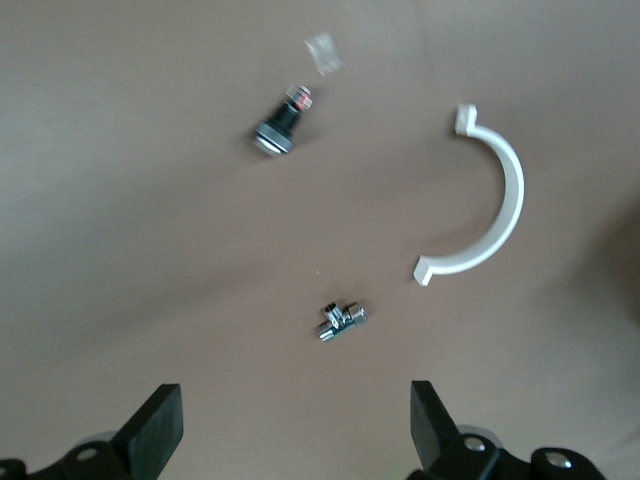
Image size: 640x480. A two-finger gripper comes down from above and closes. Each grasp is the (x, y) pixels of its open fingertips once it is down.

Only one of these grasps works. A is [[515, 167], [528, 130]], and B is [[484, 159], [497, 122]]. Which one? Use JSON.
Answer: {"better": "B", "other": "finger_hits_object"}

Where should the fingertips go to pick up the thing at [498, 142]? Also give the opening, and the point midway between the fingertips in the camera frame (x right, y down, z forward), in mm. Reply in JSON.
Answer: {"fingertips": [[474, 222], [520, 226]], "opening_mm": 59, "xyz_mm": [200, -23, 443]}

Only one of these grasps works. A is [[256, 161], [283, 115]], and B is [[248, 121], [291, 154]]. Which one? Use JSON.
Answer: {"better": "B", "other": "slips"}

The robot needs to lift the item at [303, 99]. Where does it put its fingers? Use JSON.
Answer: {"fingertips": [[267, 100], [303, 142]]}

